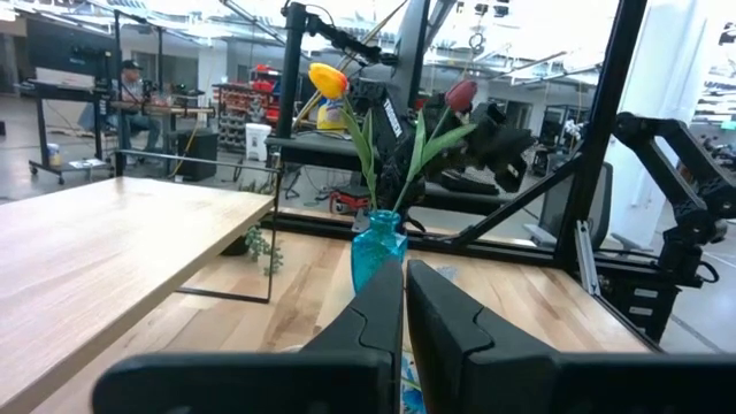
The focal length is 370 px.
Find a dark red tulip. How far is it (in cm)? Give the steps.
Position in the image: (458, 97)
Edge pixels: (450, 108), (476, 82)
Apparent span = sqrt((476 - 450)**2 + (108 - 82)**2) = 37 px
Physical span ~ 5.5 cm
Depth = focal length * physical span / apparent span = 370 * 5.5 / 37 = 55.0 cm
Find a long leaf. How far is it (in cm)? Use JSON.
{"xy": [453, 136], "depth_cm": 53.6}
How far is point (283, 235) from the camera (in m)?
0.735
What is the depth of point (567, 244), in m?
0.720
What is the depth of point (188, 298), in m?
0.480
